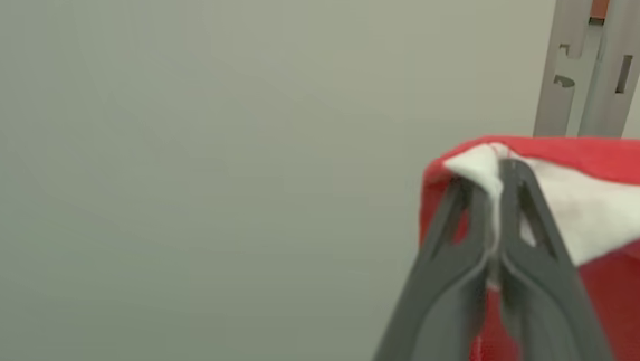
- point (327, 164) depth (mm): 488
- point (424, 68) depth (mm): 433
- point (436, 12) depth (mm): 410
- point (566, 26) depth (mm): 396
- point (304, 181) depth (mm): 500
